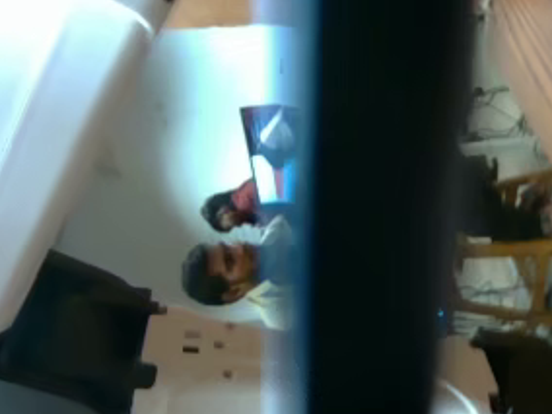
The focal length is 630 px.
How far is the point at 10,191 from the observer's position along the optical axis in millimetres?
242

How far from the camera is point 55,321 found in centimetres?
31.2

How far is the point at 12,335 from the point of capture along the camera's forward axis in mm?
294

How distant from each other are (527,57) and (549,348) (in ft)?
1.33

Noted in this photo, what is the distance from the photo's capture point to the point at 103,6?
20.8 centimetres

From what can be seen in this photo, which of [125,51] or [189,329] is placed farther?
[189,329]

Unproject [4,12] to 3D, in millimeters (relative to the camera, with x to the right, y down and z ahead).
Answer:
(-81, -59, 211)

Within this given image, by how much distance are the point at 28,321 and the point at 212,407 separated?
0.09 metres

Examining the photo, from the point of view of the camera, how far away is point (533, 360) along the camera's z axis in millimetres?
352

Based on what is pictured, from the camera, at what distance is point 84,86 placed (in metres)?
0.22

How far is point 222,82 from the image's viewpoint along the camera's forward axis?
364.8cm

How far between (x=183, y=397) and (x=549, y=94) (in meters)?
0.49

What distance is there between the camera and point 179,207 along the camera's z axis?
3926 millimetres

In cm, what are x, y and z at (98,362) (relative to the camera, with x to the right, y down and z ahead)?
(-8.1, 7.2, 30.3)

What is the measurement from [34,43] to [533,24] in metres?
0.56

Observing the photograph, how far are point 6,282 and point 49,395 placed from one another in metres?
0.05

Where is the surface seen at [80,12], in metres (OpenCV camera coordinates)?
(-0.058, -0.059, 0.209)

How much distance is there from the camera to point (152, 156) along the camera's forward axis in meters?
3.86

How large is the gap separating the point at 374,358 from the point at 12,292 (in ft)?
0.78
